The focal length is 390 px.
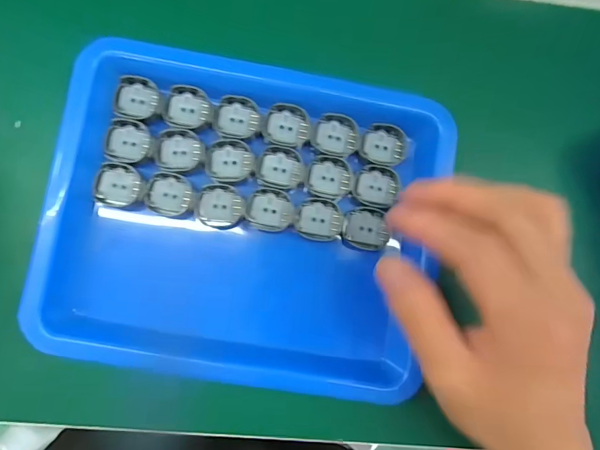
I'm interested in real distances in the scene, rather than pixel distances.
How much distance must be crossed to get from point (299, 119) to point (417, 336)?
0.14m

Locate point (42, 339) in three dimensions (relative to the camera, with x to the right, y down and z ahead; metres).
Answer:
(-0.133, 0.059, 0.199)

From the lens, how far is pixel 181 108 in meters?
0.23

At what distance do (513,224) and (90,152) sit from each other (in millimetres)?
219

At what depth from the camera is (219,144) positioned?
0.23m

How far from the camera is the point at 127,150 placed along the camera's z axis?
22.6 centimetres

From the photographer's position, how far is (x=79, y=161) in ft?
0.70

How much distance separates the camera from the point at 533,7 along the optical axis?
11.44 inches

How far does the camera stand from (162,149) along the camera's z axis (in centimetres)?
22.7

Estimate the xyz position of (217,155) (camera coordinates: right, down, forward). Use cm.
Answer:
(-4.9, -4.1, 22.9)

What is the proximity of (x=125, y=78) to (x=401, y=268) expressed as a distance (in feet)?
0.62

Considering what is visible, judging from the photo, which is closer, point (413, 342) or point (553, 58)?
point (413, 342)

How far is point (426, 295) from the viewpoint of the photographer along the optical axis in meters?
0.17

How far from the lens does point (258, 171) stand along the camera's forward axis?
0.23 m

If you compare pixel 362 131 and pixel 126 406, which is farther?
pixel 126 406

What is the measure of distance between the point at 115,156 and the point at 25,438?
0.834 ft

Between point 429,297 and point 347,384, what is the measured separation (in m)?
0.09

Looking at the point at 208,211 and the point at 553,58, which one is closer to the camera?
the point at 208,211

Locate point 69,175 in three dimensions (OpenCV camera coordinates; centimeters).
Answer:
(-12.5, -2.7, 20.9)

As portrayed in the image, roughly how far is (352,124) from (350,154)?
0.71 inches

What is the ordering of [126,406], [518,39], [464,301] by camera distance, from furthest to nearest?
[518,39] → [126,406] → [464,301]

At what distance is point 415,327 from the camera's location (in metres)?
0.17

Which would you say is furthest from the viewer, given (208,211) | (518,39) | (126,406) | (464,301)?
(518,39)
